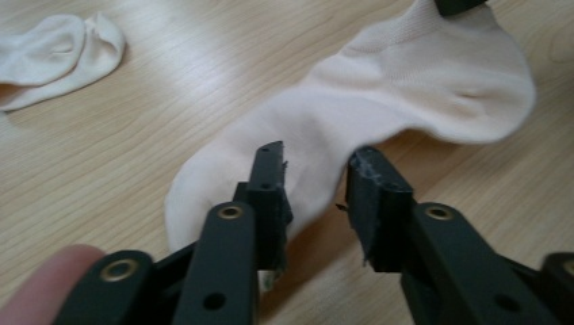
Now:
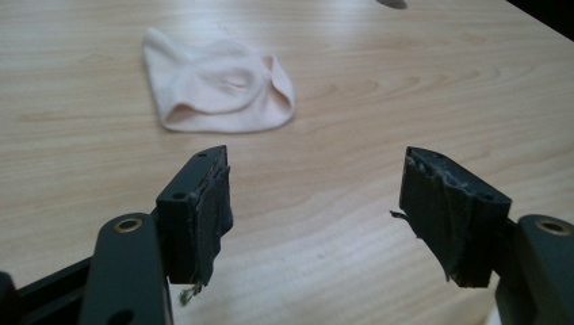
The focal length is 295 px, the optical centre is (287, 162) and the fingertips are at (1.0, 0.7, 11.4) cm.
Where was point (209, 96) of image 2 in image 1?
[39, 70]
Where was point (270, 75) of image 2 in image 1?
[96, 29]
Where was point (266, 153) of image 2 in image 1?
[96, 98]
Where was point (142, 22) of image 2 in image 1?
out of view
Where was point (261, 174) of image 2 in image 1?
[91, 116]
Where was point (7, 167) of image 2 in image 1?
out of view
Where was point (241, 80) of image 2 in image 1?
[66, 45]
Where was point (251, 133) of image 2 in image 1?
[83, 87]
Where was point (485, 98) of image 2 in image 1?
out of view
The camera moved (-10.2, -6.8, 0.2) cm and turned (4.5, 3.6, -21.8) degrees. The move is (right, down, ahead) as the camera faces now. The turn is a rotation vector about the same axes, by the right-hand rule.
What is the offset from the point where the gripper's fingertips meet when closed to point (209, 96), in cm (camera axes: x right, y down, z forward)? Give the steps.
Match in image 1: (39, 70)
Lens distortion: small
Without the rotation = (39, 70) rotated by (-4.5, -3.6, 21.8) degrees = (65, 1)
Parallax in x = 65 - 209 = -144 px
Pixels from centre = 65 - 287 = -222 px
Depth = (focal length · move right - pixels from centre · move ahead) / parallax = (295 · (-10.2) - (-222) · 0.2) / (-144) = (-3009 - (-44.4)) / (-144) = -2964.6 / (-144) = 20.6 cm
Right of the camera = (x - centre x) · depth / focal length = (209 - 287) · 20.6 / 295 = -5.4 cm
Down from the camera = (y - centre y) · depth / focal length = (96 - 162) · 20.6 / 295 = -4.6 cm
From the fingertips = (right, down, depth) - fingertips = (-5.4, -4.6, 20.6) - (1.0, 0.7, 11.4) = (-6.4, -5.3, 9.2) cm
Is that point where the fingertips would close? no
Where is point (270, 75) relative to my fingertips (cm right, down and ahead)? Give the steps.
Match in image 1: (96, 29)
Lens distortion: small
Without the rotation = (96, 29) rotated by (-4.5, -3.6, 21.8) degrees = (137, -12)
Parallax in x = 137 - 270 = -133 px
Pixels from centre = 137 - 287 = -150 px
Depth = (focal length · move right - pixels from centre · move ahead) / parallax = (295 · (-10.2) - (-150) · 0.2) / (-133) = (-3009 - (-30)) / (-133) = -2979 / (-133) = 22.4 cm
Right of the camera = (x - centre x) · depth / focal length = (270 - 287) · 22.4 / 295 = -1.3 cm
Down from the camera = (y - centre y) · depth / focal length = (75 - 162) · 22.4 / 295 = -6.6 cm
From the fingertips = (right, down, depth) - fingertips = (-1.3, -6.6, 22.4) - (1.0, 0.7, 11.4) = (-2.3, -7.3, 11.0) cm
Is that point where the fingertips would close? no
